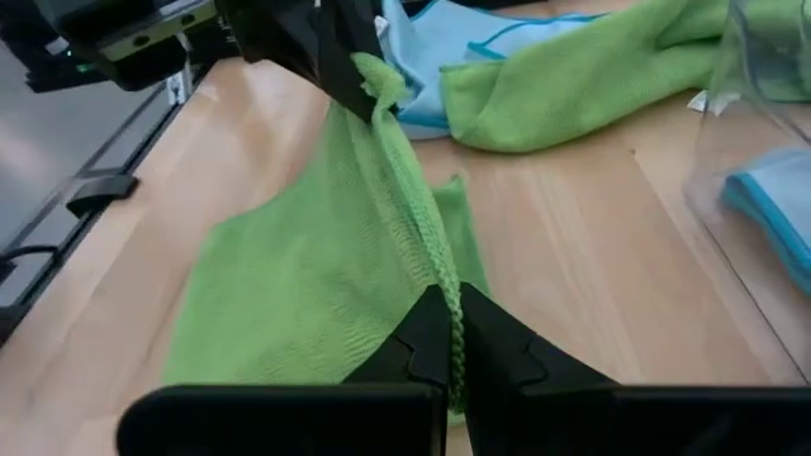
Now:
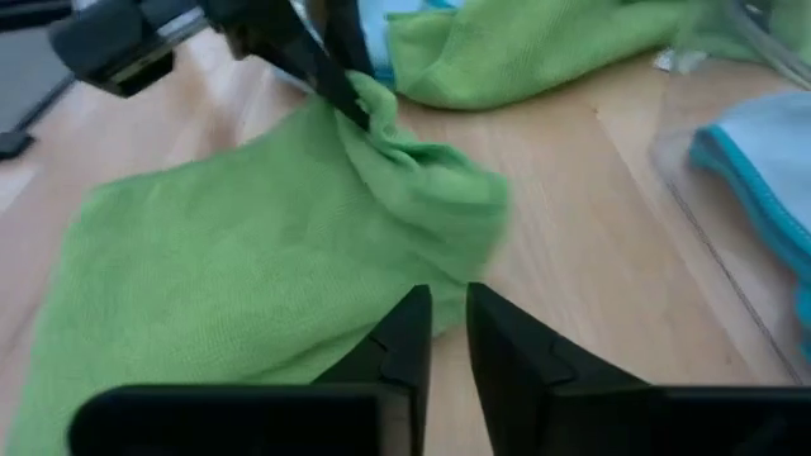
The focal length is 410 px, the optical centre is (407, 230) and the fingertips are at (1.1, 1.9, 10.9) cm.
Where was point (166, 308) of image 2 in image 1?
[256, 331]
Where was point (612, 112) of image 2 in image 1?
[649, 152]
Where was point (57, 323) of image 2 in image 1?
[180, 348]
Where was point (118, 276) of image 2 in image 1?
[224, 305]
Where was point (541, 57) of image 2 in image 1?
[582, 102]
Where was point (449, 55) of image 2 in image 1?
[496, 102]
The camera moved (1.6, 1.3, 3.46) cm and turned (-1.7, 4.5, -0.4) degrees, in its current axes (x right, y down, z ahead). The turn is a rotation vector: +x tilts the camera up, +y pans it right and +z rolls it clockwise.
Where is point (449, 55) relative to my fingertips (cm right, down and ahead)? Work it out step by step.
Match in image 1: (496, 102)
Lens distortion: small
Without the rotation = (496, 102) rotated by (1.7, -4.5, 0.4) degrees = (464, 91)
Disparity in y = 91 - 55 = 36 px
Pixels from centre = 91 - 230 = -139 px
Depth = (focal length · move down - pixels from centre · move ahead) / disparity = (410 · 1.3 - (-139) · 3.46) / 36 = (533 - (-480.94)) / 36 = 1013.94 / 36 = 28.2 cm
Right of the camera = (x - centre x) · depth / focal length = (449 - 407) · 28.2 / 410 = 2.9 cm
Down from the camera = (y - centre y) · depth / focal length = (55 - 230) · 28.2 / 410 = -12.0 cm
From the fingertips = (right, down, depth) - fingertips = (2.9, -12.0, 28.2) - (1.1, 1.9, 10.9) = (1.8, -13.9, 17.3) cm
Between the fingers? no
